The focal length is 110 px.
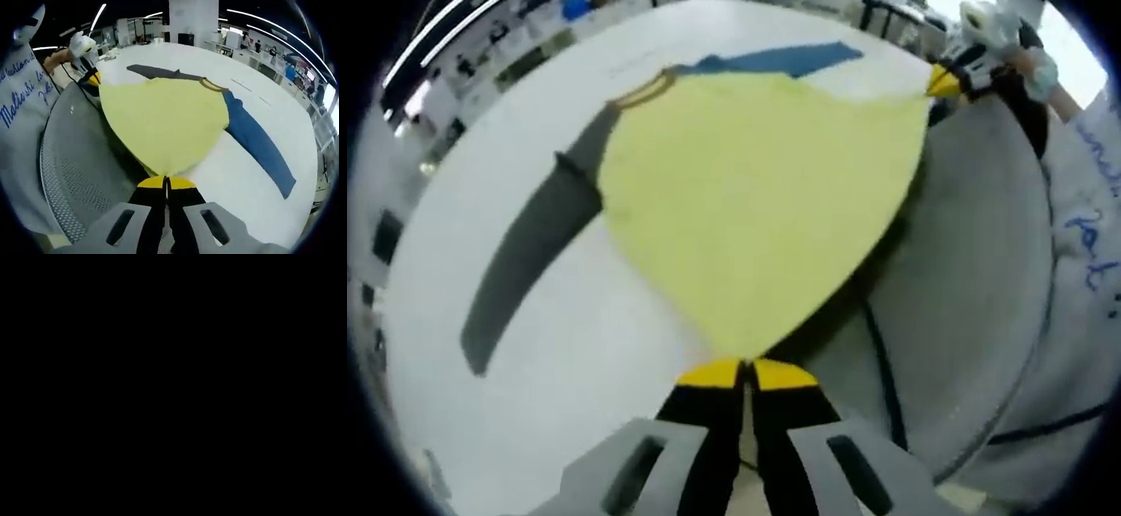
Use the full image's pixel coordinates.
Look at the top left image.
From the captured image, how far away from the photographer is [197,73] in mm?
503

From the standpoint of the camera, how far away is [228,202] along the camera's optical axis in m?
0.158

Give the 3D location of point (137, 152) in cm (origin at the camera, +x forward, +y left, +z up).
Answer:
(22.5, 6.2, -5.1)

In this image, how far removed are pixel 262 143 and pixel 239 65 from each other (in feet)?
2.589

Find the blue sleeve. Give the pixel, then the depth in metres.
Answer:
(260, 142), 0.237 metres

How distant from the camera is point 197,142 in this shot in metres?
0.251

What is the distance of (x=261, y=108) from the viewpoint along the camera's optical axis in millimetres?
337

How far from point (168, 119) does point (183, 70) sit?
37.4 cm

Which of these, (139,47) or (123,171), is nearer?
(123,171)

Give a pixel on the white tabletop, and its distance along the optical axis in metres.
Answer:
[249,190], 0.164 metres

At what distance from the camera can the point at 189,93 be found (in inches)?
14.83

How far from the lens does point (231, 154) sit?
0.227 meters

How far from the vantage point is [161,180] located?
96mm

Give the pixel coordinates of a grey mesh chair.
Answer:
[79, 169]

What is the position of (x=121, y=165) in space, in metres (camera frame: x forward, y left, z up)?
(0.219, 0.101, -0.082)

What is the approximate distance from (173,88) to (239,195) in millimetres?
390

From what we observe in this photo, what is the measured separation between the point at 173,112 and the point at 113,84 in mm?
357

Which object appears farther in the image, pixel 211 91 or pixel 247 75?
pixel 247 75

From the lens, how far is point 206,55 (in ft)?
2.587

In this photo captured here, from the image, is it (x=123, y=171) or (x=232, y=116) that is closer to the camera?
(x=123, y=171)
